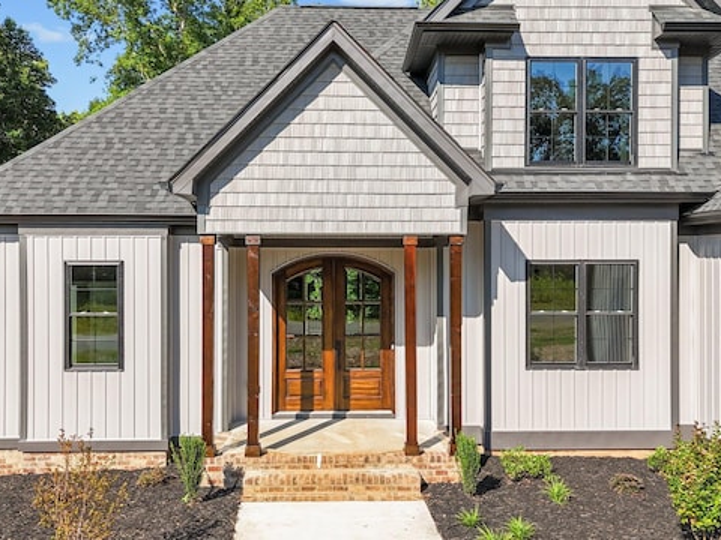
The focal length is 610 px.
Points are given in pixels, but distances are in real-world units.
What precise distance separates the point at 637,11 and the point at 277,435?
26.8 ft

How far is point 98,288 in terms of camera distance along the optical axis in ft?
28.5

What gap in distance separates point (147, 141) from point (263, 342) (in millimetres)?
3684

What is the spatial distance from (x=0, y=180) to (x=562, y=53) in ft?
27.5

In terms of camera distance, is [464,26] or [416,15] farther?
[416,15]

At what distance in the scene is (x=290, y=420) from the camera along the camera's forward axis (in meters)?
9.71

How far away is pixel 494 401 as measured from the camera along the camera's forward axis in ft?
28.9

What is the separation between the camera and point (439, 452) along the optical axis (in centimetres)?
804

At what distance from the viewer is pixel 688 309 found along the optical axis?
9.05 m

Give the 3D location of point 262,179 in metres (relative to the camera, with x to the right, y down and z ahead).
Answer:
(-1.25, -1.16, 7.79)

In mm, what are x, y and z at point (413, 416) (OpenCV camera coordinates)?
(693, 1900, 7911)

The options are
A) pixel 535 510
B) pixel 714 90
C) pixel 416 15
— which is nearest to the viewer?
pixel 535 510

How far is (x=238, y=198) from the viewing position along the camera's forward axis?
7.77 m

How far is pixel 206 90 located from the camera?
10527mm

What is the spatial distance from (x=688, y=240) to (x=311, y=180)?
18.7 feet

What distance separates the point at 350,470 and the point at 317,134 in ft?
14.1

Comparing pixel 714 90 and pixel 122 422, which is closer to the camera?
pixel 122 422

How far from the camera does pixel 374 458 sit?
7.90 meters

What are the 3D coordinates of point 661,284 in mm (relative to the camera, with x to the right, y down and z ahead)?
(4399, 209, 8871)

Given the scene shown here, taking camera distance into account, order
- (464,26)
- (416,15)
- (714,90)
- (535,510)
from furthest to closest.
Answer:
1. (416,15)
2. (714,90)
3. (464,26)
4. (535,510)

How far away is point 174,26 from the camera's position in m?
22.6

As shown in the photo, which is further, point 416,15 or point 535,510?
point 416,15

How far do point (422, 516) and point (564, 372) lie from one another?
319 cm
